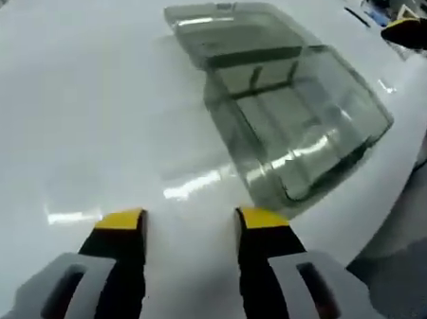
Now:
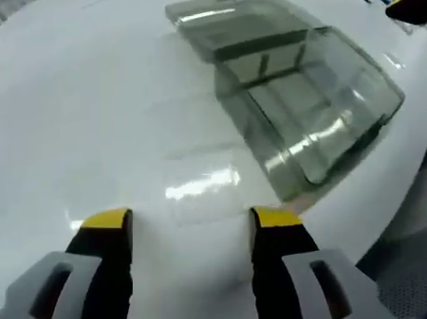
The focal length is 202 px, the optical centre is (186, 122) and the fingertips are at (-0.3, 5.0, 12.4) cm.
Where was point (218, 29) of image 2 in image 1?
[214, 37]
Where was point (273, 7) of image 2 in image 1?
[272, 20]
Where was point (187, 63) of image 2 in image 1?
[180, 68]
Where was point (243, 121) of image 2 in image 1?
[228, 131]
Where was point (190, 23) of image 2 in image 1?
[187, 28]
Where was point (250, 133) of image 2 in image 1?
[233, 144]
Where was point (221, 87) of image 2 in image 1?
[210, 95]
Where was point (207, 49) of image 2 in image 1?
[201, 56]
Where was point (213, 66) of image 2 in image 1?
[204, 73]
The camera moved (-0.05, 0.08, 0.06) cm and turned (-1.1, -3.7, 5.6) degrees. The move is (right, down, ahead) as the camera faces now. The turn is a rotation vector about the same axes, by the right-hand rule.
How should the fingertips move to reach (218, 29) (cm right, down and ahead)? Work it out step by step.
Same point in image 1: (214, 37)
Lens distortion: too large to triangulate
Depth: about 19.2 cm
Right of the camera: about 3.3 cm
Down from the camera: about -9.7 cm
Offset = (right, down, depth) - fingertips = (3.3, -9.7, 19.2) - (-0.3, 5.0, 12.4) = (3.6, -14.7, 6.8) cm
Between the fingers? no
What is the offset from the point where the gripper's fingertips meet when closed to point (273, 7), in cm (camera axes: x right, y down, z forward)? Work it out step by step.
Same point in image 1: (272, 20)
Lens distortion: too large to triangulate
Depth: about 22.6 cm
Right of the camera: about 11.9 cm
Down from the camera: about -16.0 cm
Offset = (right, down, depth) - fingertips = (11.9, -16.0, 22.6) - (-0.3, 5.0, 12.4) = (12.2, -21.0, 10.2) cm
Between the fingers? no
